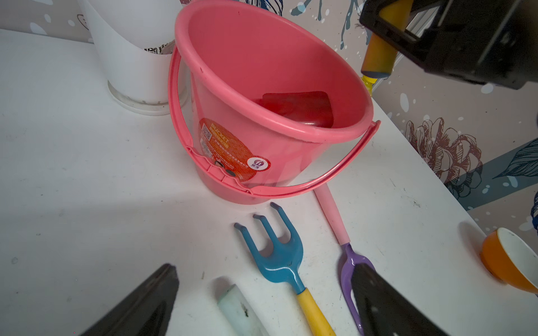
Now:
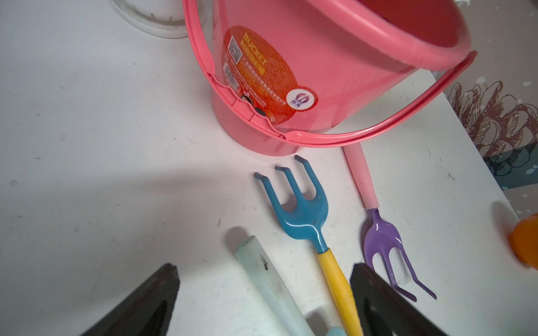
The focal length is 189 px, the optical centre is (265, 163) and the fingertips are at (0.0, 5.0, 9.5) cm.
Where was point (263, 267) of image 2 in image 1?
[243, 315]
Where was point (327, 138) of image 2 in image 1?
[286, 189]
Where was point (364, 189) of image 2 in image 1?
[336, 226]
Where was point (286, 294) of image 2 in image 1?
out of view
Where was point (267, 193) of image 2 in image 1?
[246, 242]
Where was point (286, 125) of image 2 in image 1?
[254, 181]
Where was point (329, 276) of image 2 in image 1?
[309, 316]
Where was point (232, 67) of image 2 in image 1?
[206, 142]
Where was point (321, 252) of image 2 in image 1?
[299, 292]
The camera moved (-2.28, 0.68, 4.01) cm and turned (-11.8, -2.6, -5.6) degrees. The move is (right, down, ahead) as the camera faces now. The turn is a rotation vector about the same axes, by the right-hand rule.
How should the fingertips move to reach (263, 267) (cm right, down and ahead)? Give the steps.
Match in image 1: (243, 315)
Lens distortion: small
Corrected for the turn = (243, 315) rotated by (11.8, 2.6, 5.6) degrees = (243, 257)
Parallax in x = 243 - 263 = -20 px
Pixels from centre = 243 - 265 = -22 px
Depth = (focal length · move right - pixels from centre · move ahead) / parallax = (189 · (-2.28) - (-22) · 4.01) / (-20) = (-430.92 - (-88.22)) / (-20) = -342.7 / (-20) = 17.1 cm
Right of the camera ≈ -0.2 cm
Down from the camera ≈ 8.8 cm
From the fingertips = (right, down, depth) - fingertips = (-0.2, 8.8, 17.1) - (0.0, 5.0, 9.5) = (-0.2, 3.8, 7.6) cm
If I closed now, would that point be between the fingertips? no
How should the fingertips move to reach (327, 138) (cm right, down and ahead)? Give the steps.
Match in image 1: (286, 189)
Lens distortion: small
Corrected for the turn = (286, 189) rotated by (11.8, 2.6, 5.6) degrees = (294, 152)
Parallax in x = 294 - 327 = -33 px
Pixels from centre = 294 - 265 = 29 px
Depth = (focal length · move right - pixels from centre · move ahead) / parallax = (189 · (-2.28) - 29 · 4.01) / (-33) = (-430.92 - 116.29) / (-33) = -547.21 / (-33) = 16.6 cm
Right of the camera = (x - centre x) · depth / focal length = (327 - 265) · 16.6 / 189 = 5.4 cm
Down from the camera = (y - centre y) · depth / focal length = (138 - 163) · 16.6 / 189 = -2.2 cm
From the fingertips = (right, down, depth) - fingertips = (5.4, -2.2, 16.6) - (0.0, 5.0, 9.5) = (5.4, -7.2, 7.1) cm
If I closed now, would that point be between the fingertips? no
